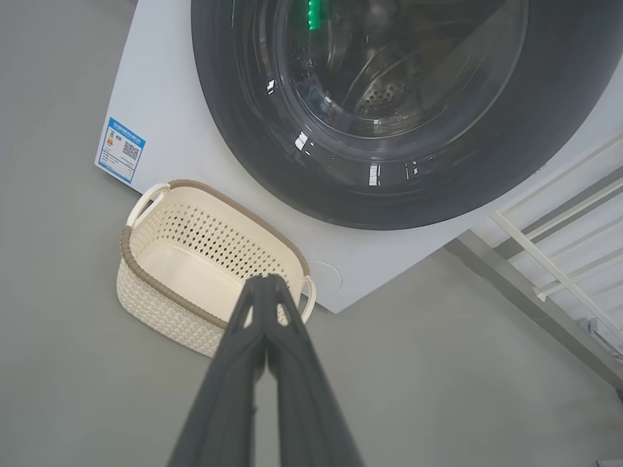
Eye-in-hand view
Q1. What's the straight distance from the surface at (392, 107) over to the surface at (374, 42) in inches? Reply in plain English.
A1. I get 3.5 in.

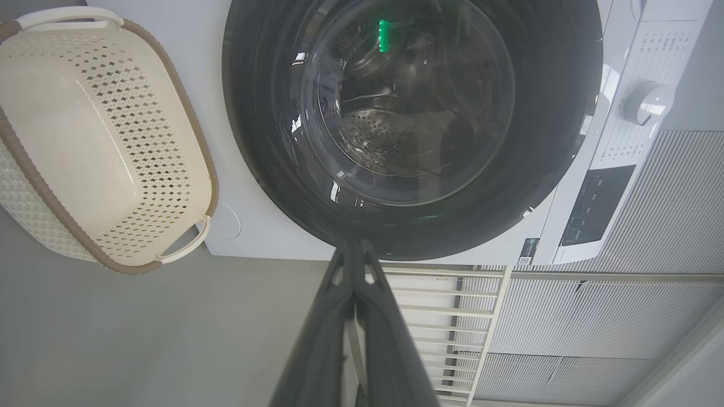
Q2. What's the straight distance from the surface at (209, 288) over to the surface at (395, 29) in inches? Reply in plain English.
A2. I get 25.4 in.

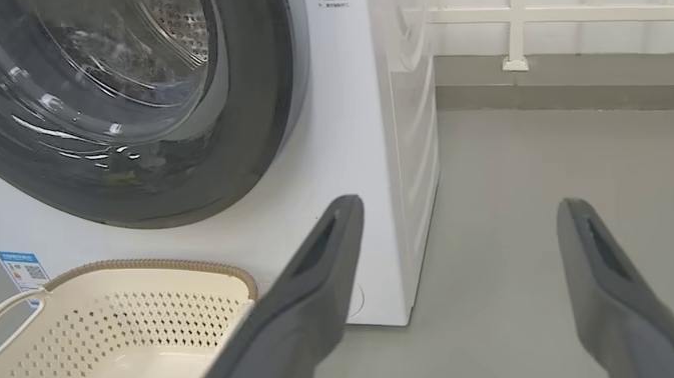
Q3. What's the straight distance from the surface at (235, 38) over to the surface at (29, 34) in inches? Reply in plain English.
A3. I get 11.9 in.

